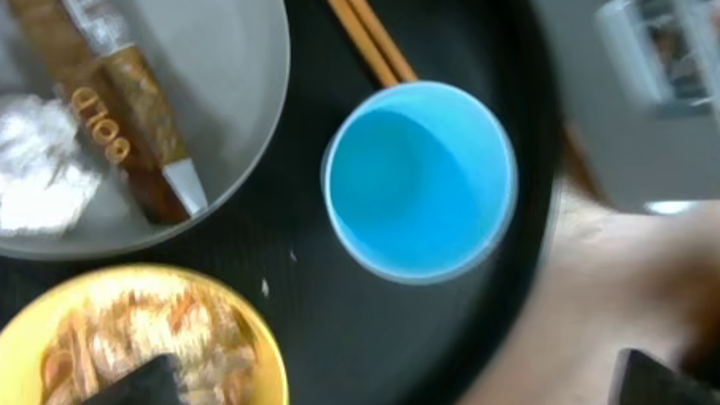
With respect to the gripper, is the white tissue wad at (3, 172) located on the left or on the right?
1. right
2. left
2
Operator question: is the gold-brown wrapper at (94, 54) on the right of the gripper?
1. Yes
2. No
2
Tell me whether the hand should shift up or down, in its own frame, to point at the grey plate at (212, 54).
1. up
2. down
1
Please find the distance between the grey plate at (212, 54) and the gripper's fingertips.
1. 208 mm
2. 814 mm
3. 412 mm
1
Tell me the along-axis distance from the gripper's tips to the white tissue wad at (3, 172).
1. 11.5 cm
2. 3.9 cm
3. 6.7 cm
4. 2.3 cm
1
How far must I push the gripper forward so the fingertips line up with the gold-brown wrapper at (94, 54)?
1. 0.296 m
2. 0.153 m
2
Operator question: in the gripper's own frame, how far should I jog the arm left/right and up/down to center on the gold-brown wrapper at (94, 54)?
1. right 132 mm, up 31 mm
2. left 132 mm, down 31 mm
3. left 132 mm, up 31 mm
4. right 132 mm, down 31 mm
3
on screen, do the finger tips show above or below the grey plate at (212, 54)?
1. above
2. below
2
